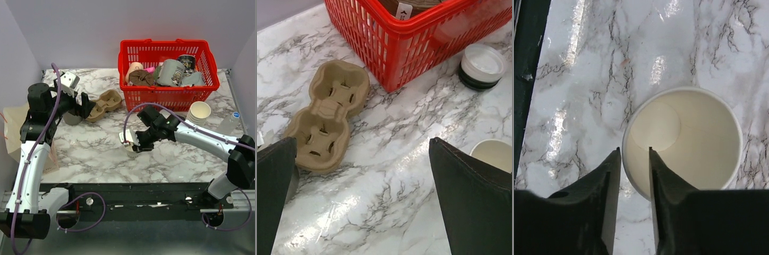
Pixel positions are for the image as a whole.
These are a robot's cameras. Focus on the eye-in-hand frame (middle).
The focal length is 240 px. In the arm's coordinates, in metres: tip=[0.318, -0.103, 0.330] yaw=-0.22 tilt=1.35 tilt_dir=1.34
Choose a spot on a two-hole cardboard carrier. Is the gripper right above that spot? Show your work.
Two-hole cardboard carrier: at (328, 116)
Where the gripper would land: (365, 202)
Gap right in the image ≈ -0.068 m
Gap up in the image ≈ 0.138 m
Image right, in the arm's axes = (cos(yaw), sin(yaw)) = (cos(-0.22), sin(-0.22)) = (0.976, -0.218)
Image up, in the arm's axes = (-sin(yaw), cos(yaw)) = (0.218, 0.976)
Move = gap right × image right + gap up × image up = -0.068 × (0.976, -0.218) + 0.138 × (0.218, 0.976) = (-0.036, 0.150) m
Target = tip + move = (0.318, -0.103) + (-0.036, 0.150) = (0.282, 0.047) m
Length of the move = √((-0.036)² + 0.150²) = 0.154 m
Lined up (within 0.02 m)? 0.154 ≥ 0.02, so no
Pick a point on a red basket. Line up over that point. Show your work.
Red basket: at (418, 32)
Where the gripper would land: (365, 202)
Gap right in the image ≈ 0.070 m
Gap up in the image ≈ 0.186 m
Image right, in the arm's axes = (cos(yaw), sin(yaw)) = (cos(-0.22), sin(-0.22)) = (0.976, -0.218)
Image up, in the arm's axes = (-sin(yaw), cos(yaw)) = (0.218, 0.976)
Move = gap right × image right + gap up × image up = 0.070 × (0.976, -0.218) + 0.186 × (0.218, 0.976) = (0.109, 0.166) m
Target = tip + move = (0.318, -0.103) + (0.109, 0.166) = (0.427, 0.063) m
Length of the move = √(0.109² + 0.166²) = 0.199 m
Already lined up (within 0.02 m)? 0.199 ≥ 0.02, so no
